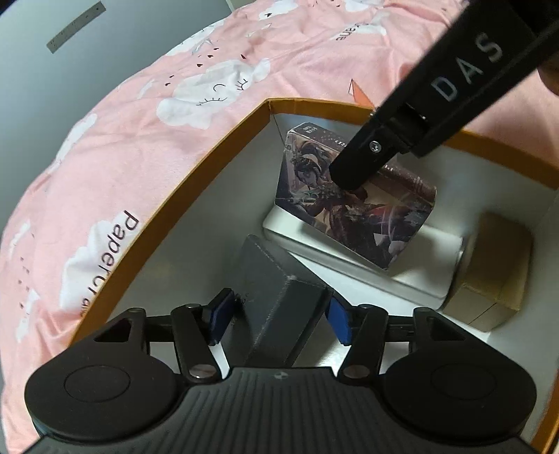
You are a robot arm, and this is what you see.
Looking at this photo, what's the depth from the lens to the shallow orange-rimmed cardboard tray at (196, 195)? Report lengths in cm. 17.3
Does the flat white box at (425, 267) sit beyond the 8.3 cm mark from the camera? yes
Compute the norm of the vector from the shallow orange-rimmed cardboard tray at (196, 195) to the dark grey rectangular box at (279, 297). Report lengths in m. 0.101
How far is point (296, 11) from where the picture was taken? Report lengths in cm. 55.8
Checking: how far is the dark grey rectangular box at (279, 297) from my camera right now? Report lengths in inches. 4.3
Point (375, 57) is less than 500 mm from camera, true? yes
